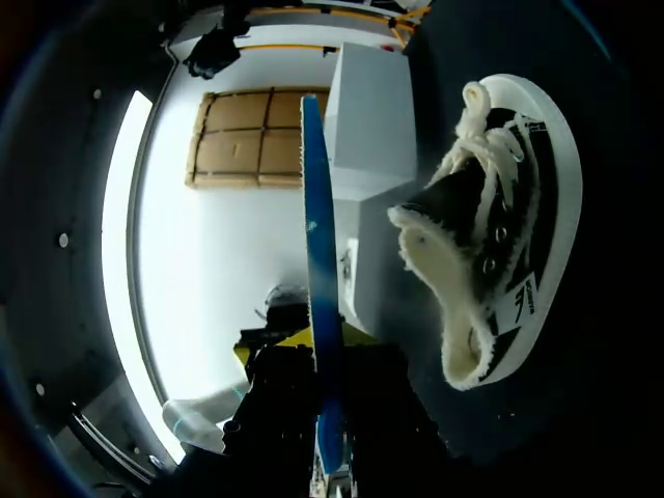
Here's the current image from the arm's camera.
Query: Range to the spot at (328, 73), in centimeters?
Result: 143.3 cm.
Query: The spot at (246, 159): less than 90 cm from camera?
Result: Nope.
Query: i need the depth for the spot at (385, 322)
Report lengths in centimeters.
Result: 44.2 cm.
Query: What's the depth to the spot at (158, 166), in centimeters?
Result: 137.2 cm.
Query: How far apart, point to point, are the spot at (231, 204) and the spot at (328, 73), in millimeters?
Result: 1348 mm.
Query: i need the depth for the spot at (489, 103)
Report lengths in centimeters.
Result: 9.3 cm.
